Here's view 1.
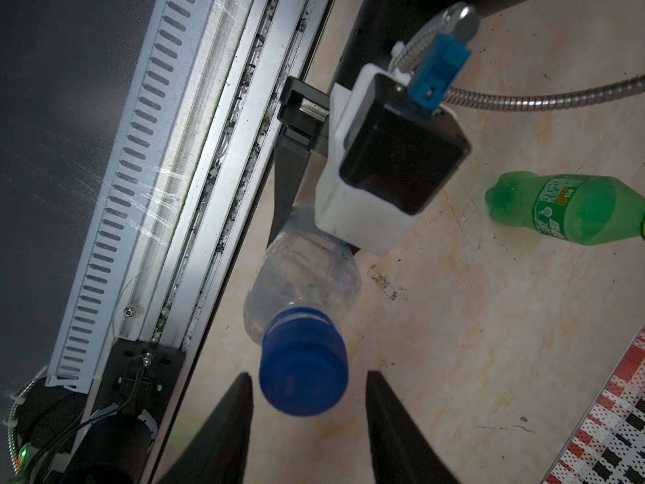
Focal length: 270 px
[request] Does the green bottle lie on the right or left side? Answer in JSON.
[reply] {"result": "right"}
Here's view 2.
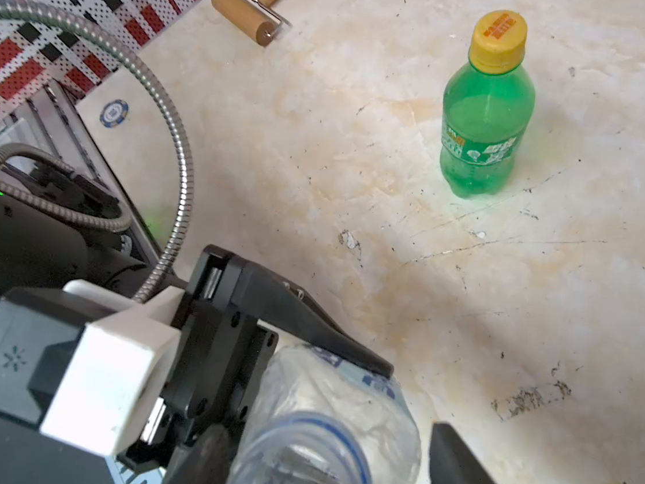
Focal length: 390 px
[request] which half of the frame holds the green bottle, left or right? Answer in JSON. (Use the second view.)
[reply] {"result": "right"}
